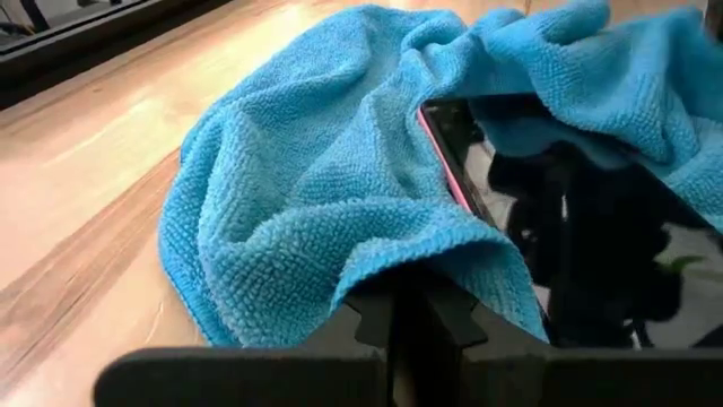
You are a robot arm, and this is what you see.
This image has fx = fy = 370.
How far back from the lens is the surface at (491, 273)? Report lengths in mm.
83
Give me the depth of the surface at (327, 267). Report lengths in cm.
9.2
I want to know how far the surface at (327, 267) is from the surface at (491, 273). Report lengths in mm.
39
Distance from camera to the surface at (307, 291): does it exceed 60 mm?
yes
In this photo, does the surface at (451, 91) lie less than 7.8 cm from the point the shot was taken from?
no
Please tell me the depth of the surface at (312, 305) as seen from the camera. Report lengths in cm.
9.3
